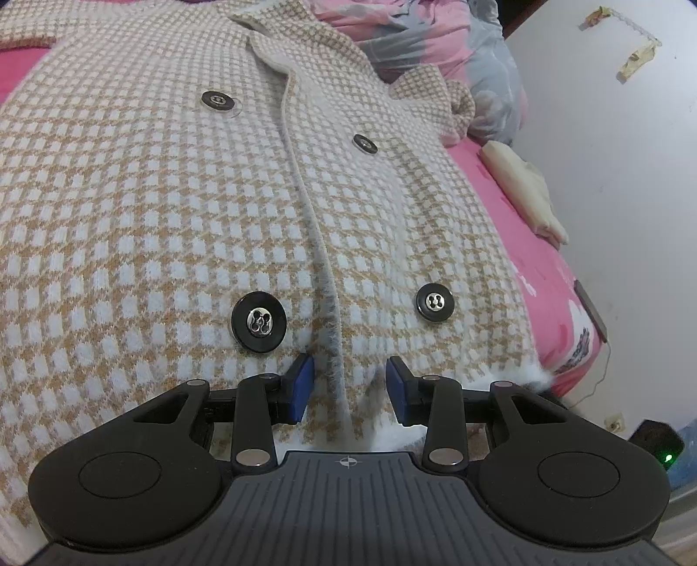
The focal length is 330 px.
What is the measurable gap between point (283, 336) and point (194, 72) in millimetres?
244

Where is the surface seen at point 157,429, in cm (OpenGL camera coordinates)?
(-4.7, -3.5, -6.4)

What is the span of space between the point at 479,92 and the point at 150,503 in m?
0.826

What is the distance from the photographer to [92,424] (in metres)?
0.090

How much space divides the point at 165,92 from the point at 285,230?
149 millimetres

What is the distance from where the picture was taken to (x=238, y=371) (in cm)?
13.1

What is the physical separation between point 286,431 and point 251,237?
0.095 m

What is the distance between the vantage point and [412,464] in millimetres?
62

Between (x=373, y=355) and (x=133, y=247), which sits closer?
(x=133, y=247)

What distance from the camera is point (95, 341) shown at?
0.097 metres

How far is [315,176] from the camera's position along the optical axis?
8.25 inches

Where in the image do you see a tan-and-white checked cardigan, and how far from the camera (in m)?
(174, 196), 0.142 m

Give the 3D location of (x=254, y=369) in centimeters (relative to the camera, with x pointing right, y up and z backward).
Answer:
(-4.2, -3.6, -13.6)

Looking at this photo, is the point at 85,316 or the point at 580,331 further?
the point at 580,331

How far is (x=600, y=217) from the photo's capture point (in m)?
1.141

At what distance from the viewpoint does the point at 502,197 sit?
1.923 ft

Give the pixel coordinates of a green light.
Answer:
(668,458)

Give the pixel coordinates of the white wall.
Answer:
[610, 173]

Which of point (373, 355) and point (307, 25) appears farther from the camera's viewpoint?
point (307, 25)

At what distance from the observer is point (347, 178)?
0.230 meters
